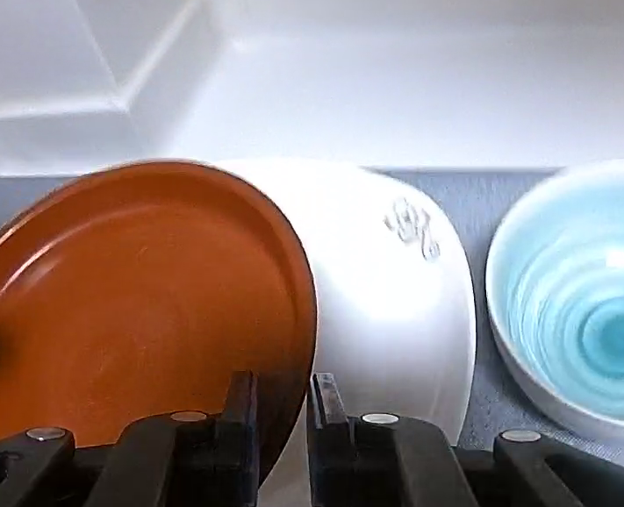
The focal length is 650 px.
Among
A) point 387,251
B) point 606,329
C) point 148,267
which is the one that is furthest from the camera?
point 387,251

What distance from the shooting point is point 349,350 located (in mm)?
278

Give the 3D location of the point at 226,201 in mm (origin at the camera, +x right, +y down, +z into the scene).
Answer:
(-25, -15, 192)

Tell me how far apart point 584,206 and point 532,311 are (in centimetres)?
5.0

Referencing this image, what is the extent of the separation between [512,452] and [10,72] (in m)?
0.40

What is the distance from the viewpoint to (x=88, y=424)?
0.587ft

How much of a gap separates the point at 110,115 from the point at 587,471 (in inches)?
14.38

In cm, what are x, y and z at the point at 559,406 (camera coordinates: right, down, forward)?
(8.4, 5.3, 20.8)

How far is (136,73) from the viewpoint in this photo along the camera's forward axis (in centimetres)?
39.2

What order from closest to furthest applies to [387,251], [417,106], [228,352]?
[228,352] → [387,251] → [417,106]

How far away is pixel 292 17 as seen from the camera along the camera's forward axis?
459 millimetres

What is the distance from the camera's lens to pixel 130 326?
19.1 cm

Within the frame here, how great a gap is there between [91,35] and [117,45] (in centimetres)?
2.4

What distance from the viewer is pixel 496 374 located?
26.4cm

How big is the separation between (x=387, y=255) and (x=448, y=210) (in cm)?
5.1

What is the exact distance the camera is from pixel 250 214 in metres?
0.18

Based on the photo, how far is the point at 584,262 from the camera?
0.867ft

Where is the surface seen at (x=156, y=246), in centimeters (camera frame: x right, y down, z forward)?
(-4.8, -0.2, 20.1)

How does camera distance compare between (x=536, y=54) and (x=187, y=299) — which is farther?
(x=536, y=54)

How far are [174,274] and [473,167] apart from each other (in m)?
0.21

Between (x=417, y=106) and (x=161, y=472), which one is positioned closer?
(x=161, y=472)

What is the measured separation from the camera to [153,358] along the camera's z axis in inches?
7.22

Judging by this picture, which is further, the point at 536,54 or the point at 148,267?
the point at 536,54
